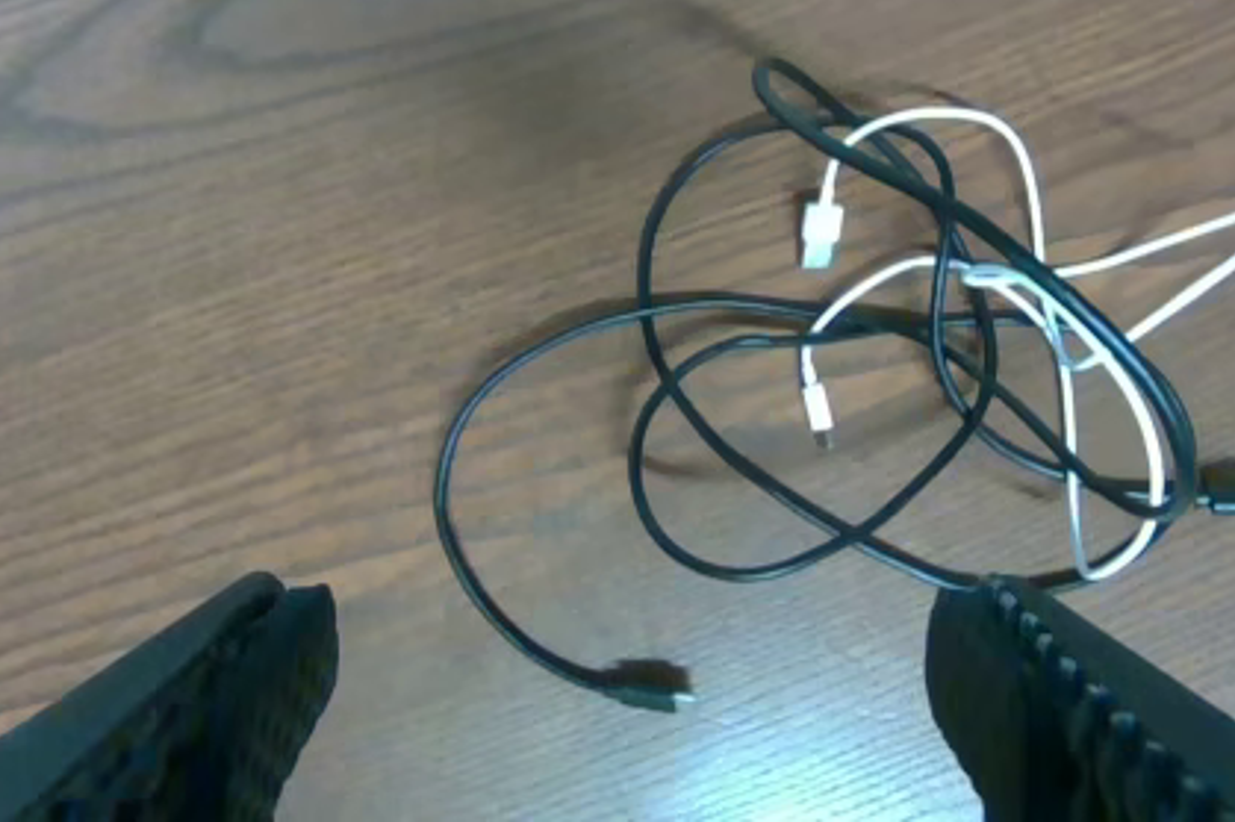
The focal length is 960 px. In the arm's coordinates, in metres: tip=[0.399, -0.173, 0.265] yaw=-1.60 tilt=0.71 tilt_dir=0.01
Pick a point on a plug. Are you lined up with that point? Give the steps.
Plug: pixel (820, 231)
Where the gripper would land, going straight down: (650, 562)
Gap right in the image: about 0.065 m
Gap up in the image: about 0.127 m
Image right, in the arm's axes = (cos(yaw), sin(yaw)) = (cos(-1.60), sin(-1.60)) = (-0.029, -1.000)
Image up, in the arm's axes = (-sin(yaw), cos(yaw)) = (1.000, -0.029)
Move = gap right * image right + gap up * image up = 0.065 * (-0.029, -1.000) + 0.127 * (1.000, -0.029) = (0.125, -0.069) m
New position = tip + move = (0.399, -0.173) + (0.125, -0.069) = (0.524, -0.242) m
Distance to move = sqrt(0.125^2 + (-0.069)^2) = 0.143 m
Lined up (within 0.02 m)? 0.143 >= 0.02, so no
